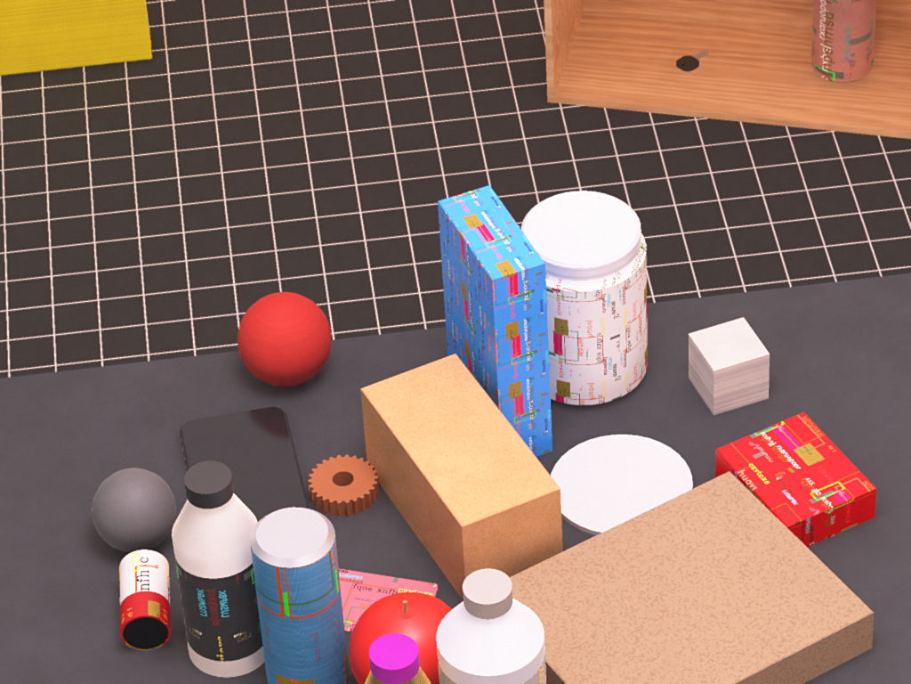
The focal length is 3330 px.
The vector from the spot at pixel (649, 299) to the can @ (299, 598) has a length of 1.61 meters.
From the viewpoint of this photo, the can @ (299, 598) is 2.07 meters away.
The box @ (694, 599) is at a depth of 2.15 meters.
Taking depth into account, the ball @ (284, 339) and the battery @ (144, 600) are 0.24 meters apart.
